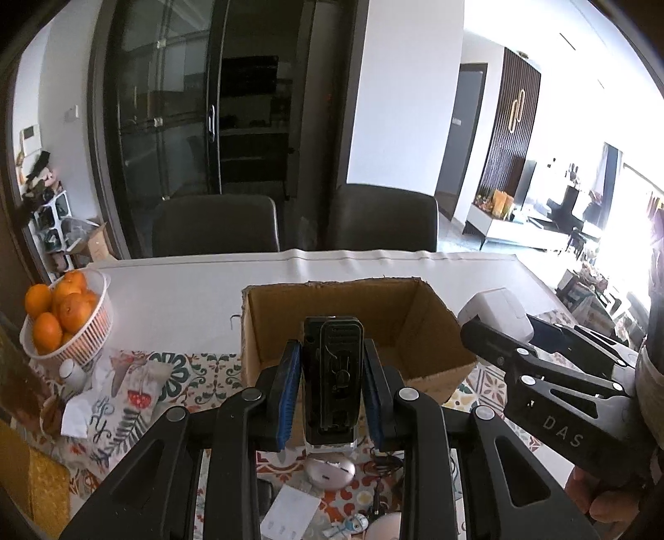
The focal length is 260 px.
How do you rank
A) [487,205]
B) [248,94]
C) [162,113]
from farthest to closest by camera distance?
[248,94] > [487,205] > [162,113]

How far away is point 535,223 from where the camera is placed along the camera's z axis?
2321 millimetres

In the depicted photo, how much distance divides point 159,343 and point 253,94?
3.292 m

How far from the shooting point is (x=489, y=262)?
707 mm

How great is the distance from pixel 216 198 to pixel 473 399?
0.726 metres

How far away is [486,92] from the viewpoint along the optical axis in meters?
1.782

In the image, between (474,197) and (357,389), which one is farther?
(474,197)

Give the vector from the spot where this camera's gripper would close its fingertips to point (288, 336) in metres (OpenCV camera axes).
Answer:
(-0.057, 0.040, 0.217)

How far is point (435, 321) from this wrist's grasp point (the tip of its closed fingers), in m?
0.225

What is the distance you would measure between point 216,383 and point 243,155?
10.294 feet

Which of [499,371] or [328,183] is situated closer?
[499,371]

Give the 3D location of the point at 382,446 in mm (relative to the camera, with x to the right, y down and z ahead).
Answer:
(16, 49, 64)

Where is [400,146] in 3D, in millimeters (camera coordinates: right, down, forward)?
(408, -778, 1269)

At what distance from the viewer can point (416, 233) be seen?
0.832m

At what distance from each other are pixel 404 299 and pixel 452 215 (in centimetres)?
303.9

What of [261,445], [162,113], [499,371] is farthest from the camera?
[162,113]

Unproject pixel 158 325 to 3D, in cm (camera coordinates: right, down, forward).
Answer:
(-32.2, 8.0, 40.1)

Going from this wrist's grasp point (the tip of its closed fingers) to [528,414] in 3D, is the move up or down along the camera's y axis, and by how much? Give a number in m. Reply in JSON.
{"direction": "down", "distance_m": 0.017}

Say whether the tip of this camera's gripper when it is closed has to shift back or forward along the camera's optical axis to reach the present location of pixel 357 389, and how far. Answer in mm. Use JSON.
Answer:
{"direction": "back", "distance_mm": 27}

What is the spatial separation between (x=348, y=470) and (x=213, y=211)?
24.81 inches

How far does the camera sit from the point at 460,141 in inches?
111.44

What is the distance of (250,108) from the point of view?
257.9 cm

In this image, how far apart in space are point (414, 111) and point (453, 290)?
114.3cm

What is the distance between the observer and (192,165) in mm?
1213

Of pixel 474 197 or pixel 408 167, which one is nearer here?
pixel 408 167

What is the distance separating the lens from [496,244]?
2.377 m

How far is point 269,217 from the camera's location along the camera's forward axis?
62.6 centimetres
